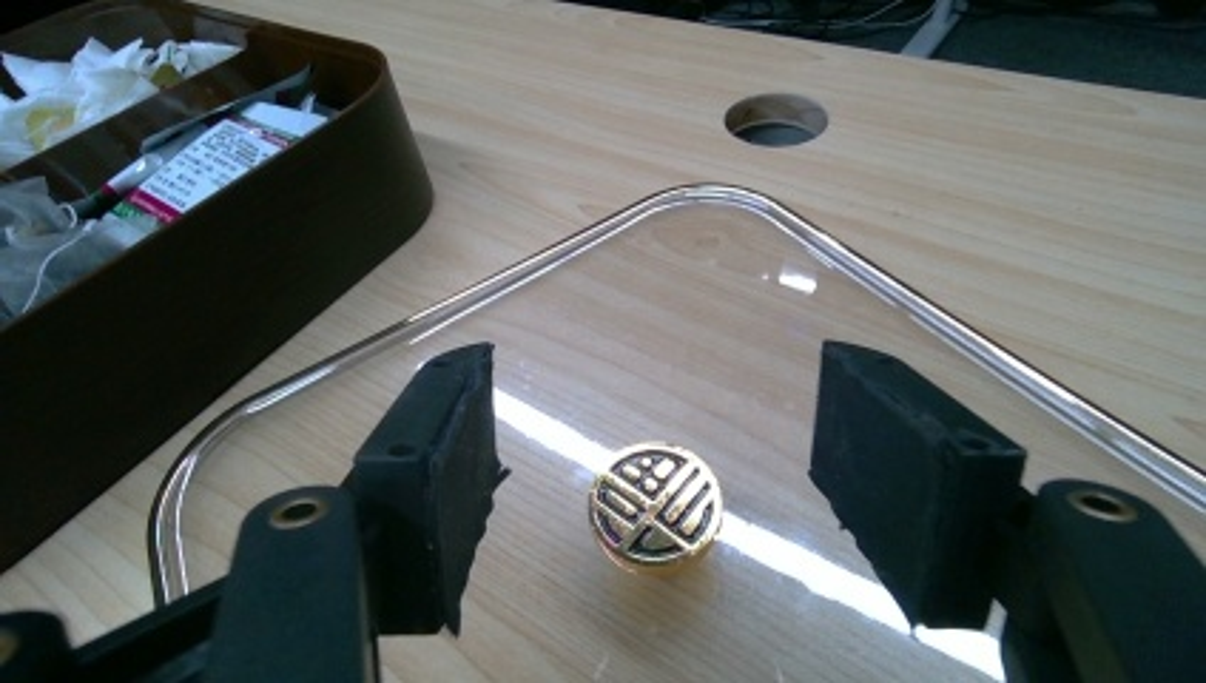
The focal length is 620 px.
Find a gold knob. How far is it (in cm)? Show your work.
Position in the image: (655, 493)
Edges: (590, 506), (721, 506)
Size in pixels = 721 − 590 = 131 px
True size ≈ 3.1 cm
Distance from the camera = focal length × true size / size in pixels = 620 × 3.1 / 131 = 14.7 cm
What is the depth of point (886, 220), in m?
0.250
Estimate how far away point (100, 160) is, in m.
0.271
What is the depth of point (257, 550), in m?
0.060
